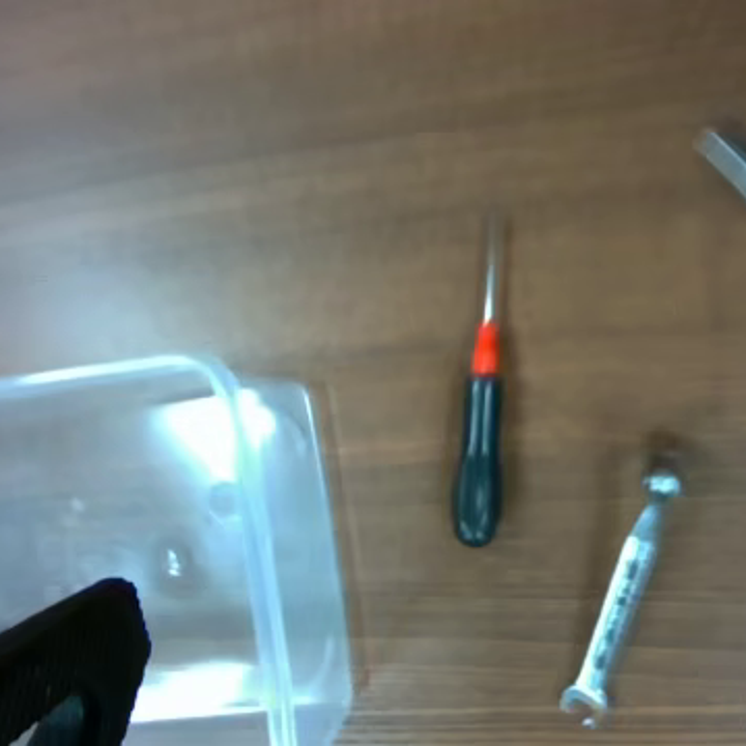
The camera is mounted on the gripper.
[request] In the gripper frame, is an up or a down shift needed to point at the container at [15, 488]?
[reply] Down.
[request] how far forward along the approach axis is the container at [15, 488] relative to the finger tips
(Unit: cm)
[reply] Approx. 22.0 cm.
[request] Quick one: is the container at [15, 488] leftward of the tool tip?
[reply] yes
